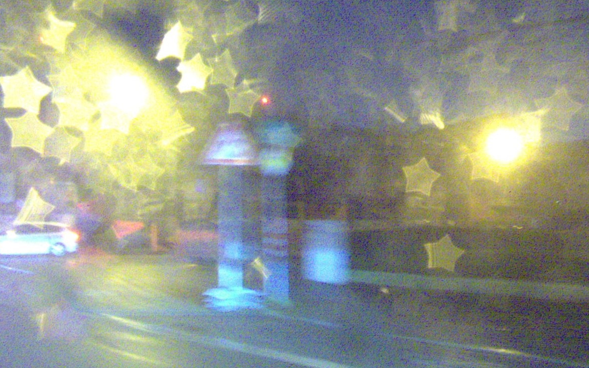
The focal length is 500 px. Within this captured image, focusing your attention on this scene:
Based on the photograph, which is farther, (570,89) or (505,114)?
(505,114)

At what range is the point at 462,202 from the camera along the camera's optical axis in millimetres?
55066

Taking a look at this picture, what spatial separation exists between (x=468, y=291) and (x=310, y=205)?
99.9 ft

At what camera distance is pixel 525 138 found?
59.6 meters

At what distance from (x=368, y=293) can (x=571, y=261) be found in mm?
3812

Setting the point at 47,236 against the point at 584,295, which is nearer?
the point at 584,295

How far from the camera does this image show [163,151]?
119 feet

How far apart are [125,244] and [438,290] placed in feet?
76.9

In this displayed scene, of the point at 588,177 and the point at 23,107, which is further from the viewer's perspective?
the point at 23,107

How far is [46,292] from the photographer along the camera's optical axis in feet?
33.4

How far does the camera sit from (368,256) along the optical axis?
11.9 m

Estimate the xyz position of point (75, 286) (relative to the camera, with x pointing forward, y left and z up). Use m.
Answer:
(11.41, 5.14, -2.33)

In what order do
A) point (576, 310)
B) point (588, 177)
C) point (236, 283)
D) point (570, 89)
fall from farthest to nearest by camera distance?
point (588, 177) > point (236, 283) > point (570, 89) > point (576, 310)

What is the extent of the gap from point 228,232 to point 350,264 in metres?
5.02

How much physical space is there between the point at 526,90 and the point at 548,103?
52cm

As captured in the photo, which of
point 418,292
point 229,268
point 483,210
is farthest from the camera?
point 483,210

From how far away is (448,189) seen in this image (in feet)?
189

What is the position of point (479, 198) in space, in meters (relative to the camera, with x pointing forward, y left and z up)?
(55.08, -19.96, -1.62)

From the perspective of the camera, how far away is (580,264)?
9243 millimetres

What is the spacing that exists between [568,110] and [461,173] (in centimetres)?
4852

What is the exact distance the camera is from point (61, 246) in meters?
23.2

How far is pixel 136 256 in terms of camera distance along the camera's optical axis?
2763cm

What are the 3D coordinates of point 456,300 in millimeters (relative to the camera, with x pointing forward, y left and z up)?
(9693, -3121, -2207)
